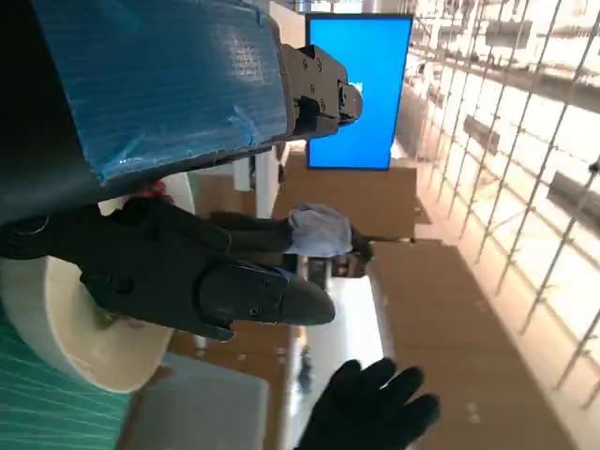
What's the range from the camera to the spot at (157,352)? Round it. Tell me briefly. Approximately 14in.
The spot at (385,88) or the spot at (106,359), which one's closer? Answer in a sentence. The spot at (106,359) is in front.
What depth would a depth sensor at the camera report for the spot at (398,68)? Round it. Tell me briefly. Looks like 45in.
